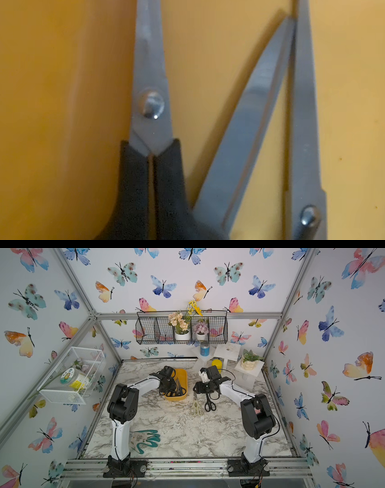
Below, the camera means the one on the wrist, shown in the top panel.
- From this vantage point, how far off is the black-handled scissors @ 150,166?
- Depth: 10 centimetres.
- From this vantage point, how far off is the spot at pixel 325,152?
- Depth: 13 centimetres.
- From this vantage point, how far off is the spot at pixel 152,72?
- Depth: 10 centimetres.
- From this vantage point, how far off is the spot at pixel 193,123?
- Depth: 11 centimetres.
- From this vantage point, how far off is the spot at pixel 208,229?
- Depth: 11 centimetres.
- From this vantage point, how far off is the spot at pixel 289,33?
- Depth: 11 centimetres.
